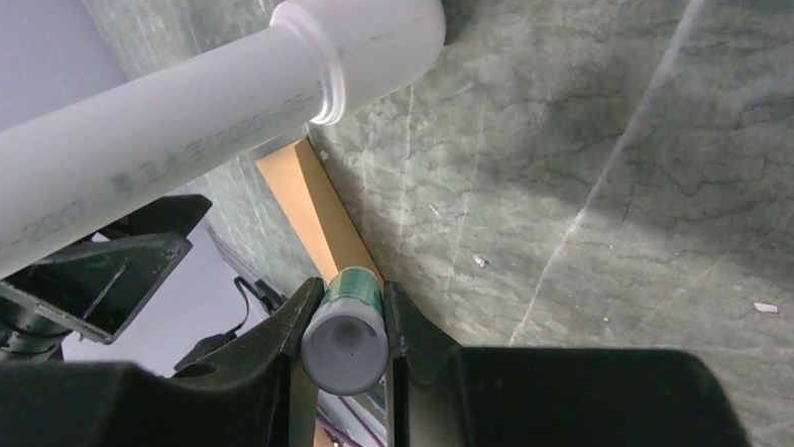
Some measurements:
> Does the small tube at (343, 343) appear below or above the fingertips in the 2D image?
below
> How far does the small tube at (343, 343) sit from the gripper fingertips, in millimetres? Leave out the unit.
46
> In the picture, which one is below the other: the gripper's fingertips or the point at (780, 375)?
the point at (780, 375)
